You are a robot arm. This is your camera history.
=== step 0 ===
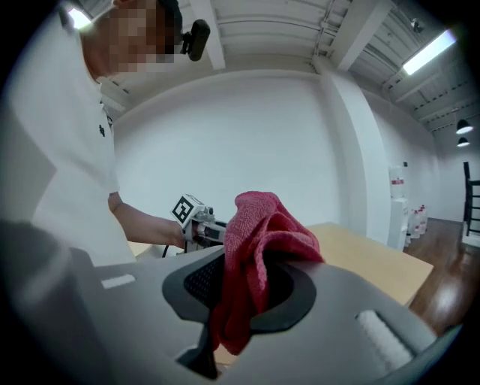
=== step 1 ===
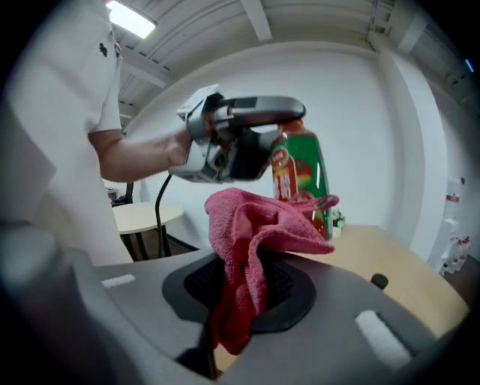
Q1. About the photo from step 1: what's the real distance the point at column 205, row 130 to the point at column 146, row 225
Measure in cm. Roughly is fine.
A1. 102 centimetres.

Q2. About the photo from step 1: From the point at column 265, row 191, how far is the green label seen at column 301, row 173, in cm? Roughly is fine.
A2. 91 centimetres.

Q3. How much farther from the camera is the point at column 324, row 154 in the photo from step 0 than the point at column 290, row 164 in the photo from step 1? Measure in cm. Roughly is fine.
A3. 93 centimetres.

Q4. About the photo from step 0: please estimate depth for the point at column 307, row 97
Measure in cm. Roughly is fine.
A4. 104 centimetres.

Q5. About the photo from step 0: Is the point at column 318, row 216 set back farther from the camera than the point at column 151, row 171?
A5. No.

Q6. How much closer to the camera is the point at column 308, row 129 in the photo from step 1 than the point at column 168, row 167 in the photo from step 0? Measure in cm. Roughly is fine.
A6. 39 centimetres.

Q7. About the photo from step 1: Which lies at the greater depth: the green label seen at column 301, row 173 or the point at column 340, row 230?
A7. The point at column 340, row 230.

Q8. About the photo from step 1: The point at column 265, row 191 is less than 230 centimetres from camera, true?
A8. Yes.

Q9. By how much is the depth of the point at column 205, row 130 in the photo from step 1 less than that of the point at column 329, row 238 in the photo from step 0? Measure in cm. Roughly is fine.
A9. 56 centimetres.

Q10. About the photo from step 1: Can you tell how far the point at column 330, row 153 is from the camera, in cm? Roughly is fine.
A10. 75 centimetres.

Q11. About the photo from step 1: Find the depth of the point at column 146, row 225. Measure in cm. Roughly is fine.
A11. 75 centimetres.

